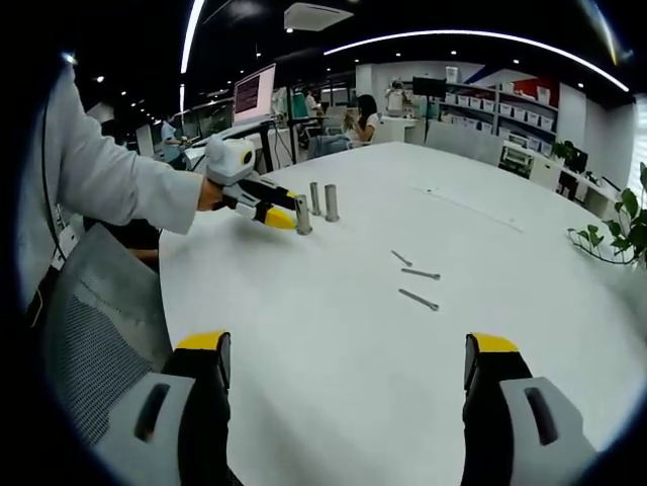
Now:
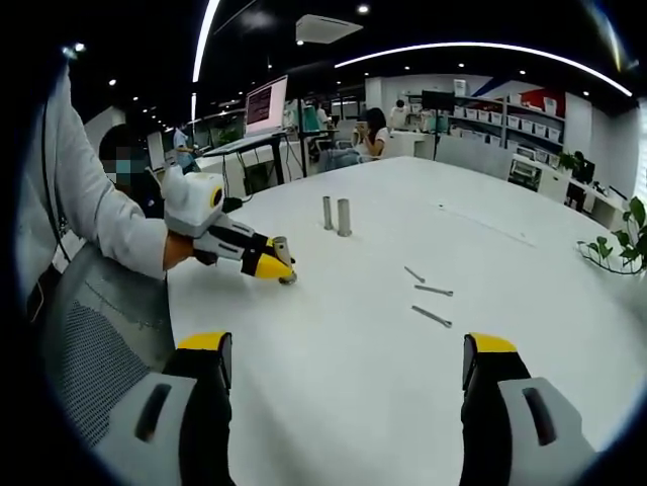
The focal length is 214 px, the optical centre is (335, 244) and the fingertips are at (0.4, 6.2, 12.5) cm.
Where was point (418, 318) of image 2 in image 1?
[405, 302]
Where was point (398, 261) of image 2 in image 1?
[386, 245]
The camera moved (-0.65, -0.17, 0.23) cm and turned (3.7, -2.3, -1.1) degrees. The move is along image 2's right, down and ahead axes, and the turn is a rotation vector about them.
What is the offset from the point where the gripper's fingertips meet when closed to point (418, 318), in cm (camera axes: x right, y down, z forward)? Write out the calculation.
In image 1: (405, 302)
Lens distortion: small
Corrected for the turn = (405, 302) rotated by (-3.7, 2.3, 1.1) degrees = (415, 320)
Disparity in x = 415 - 418 = -3 px, too small to triangulate
Depth: about 21.8 cm
Right of the camera: about 9.3 cm
Down from the camera: about 8.3 cm
From the fingertips = (right, down, depth) - fingertips = (9.3, 8.3, 21.8) - (0.4, 6.2, 12.5) = (8.9, 2.1, 9.3) cm
Between the fingers? no
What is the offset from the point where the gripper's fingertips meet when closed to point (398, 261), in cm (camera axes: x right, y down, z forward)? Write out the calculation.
In image 1: (386, 245)
Lens distortion: small
Corrected for the turn = (386, 245) rotated by (-3.7, 2.3, 1.1) degrees = (395, 260)
Disparity in x = 395 - 398 = -3 px, too small to triangulate
Depth: about 30.9 cm
Right of the camera: about 9.4 cm
Down from the camera: about 2.5 cm
From the fingertips = (right, down, depth) - fingertips = (9.4, 2.5, 30.9) - (0.4, 6.2, 12.5) = (9.0, -3.7, 18.4) cm
Between the fingers? no
